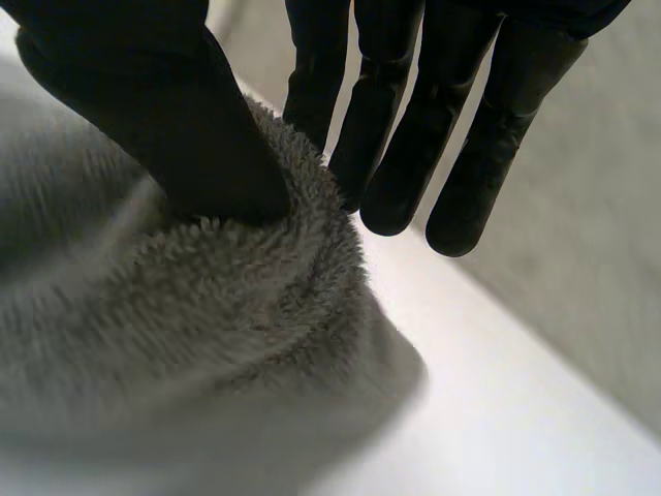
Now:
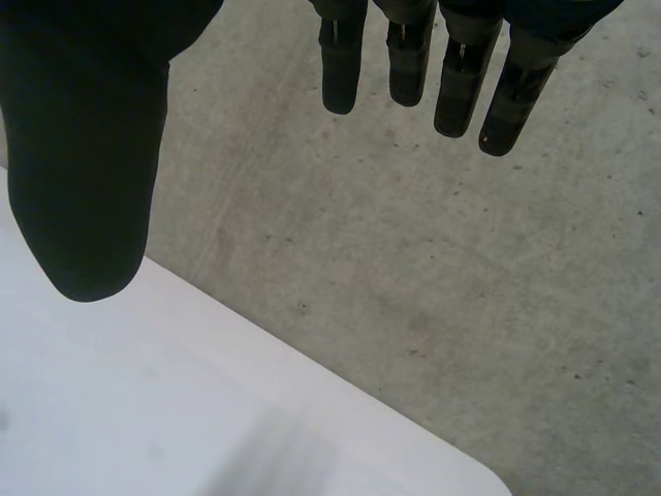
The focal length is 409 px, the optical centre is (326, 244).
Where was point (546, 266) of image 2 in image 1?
out of view
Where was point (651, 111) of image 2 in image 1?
out of view
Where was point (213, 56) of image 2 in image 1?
out of view
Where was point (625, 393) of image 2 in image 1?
out of view
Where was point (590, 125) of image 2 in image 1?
out of view
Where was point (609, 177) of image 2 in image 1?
out of view
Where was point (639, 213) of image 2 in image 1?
out of view
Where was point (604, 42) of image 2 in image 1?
out of view
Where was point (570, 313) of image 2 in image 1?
out of view
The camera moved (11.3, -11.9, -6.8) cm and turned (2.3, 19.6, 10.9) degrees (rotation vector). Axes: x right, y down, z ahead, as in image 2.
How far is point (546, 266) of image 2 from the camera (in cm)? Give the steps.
Same point in image 1: out of view, so can't triangulate
Depth: about 62.1 cm
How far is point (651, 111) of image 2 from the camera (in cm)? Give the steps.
Same point in image 1: out of view, so can't triangulate
Depth: about 56.5 cm
